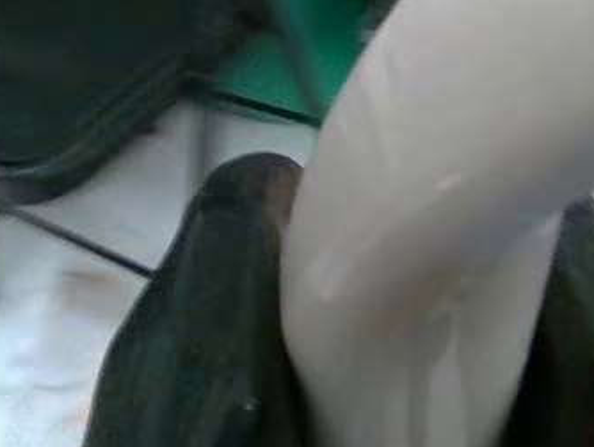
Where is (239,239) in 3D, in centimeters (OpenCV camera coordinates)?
(-0.5, 0.1, 6.6)

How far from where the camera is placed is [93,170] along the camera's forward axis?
0.717m

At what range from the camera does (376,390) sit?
63 mm

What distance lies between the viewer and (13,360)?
0.984 meters

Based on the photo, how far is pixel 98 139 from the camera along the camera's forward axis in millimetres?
721

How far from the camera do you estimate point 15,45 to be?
0.826m

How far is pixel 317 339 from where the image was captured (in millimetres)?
61

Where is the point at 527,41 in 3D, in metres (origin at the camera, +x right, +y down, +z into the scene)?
(0.021, -0.017, 0.065)

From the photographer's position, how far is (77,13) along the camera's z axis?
2.776 ft

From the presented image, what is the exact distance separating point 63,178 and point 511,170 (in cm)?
67.1

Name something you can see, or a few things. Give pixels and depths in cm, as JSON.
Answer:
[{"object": "white grip", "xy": [523, 123], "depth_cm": 6.7}]

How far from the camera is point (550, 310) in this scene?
0.064 meters
